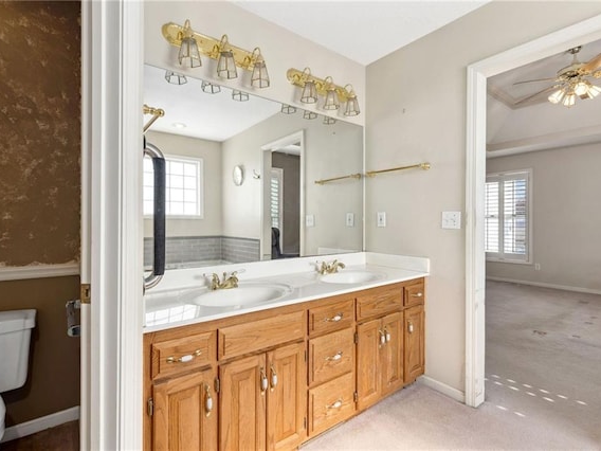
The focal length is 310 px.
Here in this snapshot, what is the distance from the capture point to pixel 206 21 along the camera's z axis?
1.78m

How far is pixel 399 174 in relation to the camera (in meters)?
2.42

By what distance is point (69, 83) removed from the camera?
1756 mm

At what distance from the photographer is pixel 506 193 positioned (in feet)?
20.4

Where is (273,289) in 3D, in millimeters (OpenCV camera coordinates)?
(-153, 359, 1733)

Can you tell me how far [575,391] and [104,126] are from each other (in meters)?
3.12

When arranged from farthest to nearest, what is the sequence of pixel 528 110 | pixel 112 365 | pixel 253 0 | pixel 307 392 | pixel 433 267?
pixel 528 110 → pixel 433 267 → pixel 253 0 → pixel 307 392 → pixel 112 365

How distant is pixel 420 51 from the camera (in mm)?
2278

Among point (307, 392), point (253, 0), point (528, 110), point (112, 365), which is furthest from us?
point (528, 110)

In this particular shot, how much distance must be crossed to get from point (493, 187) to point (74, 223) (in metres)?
6.98

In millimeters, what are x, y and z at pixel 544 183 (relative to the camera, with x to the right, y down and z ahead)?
(4409, -757, 5721)

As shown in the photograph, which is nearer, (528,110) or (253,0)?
(253,0)

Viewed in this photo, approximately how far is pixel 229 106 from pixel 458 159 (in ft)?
5.01

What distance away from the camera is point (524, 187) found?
597 cm

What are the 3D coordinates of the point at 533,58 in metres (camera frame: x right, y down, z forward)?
(1.32, -0.95, 1.79)

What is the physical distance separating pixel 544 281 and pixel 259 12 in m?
6.49

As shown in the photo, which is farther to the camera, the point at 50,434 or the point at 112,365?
the point at 50,434

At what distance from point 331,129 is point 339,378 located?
1.77 metres

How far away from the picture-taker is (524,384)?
226cm

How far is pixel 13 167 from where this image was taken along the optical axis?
162 centimetres

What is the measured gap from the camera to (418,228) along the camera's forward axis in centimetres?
229

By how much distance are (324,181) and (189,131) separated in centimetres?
110

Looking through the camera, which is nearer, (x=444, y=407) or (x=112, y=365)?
(x=112, y=365)
